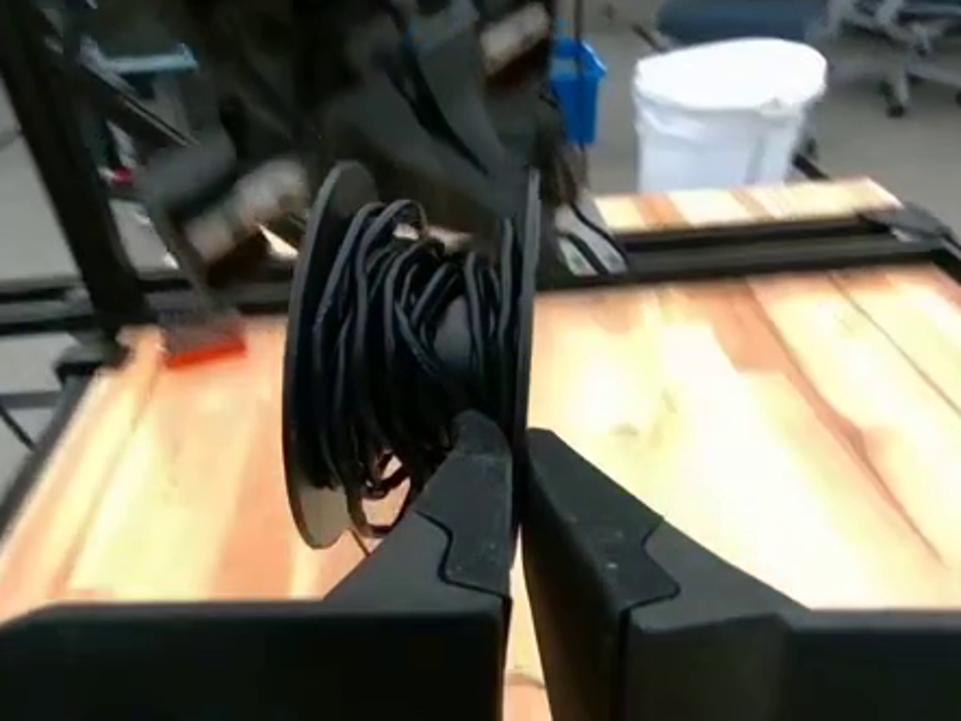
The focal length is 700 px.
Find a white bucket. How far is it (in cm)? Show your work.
Pixel: (727, 94)
Endpoints: (637, 117), (808, 110)
Apparent span = sqrt((808 - 637)**2 + (117 - 110)**2) = 171 px
True span ~ 38.3 cm
Depth = focal length * true span / apparent span = 700 * 38.3 / 171 = 156.8 cm
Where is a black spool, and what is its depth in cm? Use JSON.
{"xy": [408, 333], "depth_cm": 11.9}
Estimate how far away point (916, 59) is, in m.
3.22
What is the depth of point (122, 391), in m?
0.54
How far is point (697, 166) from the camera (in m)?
1.65
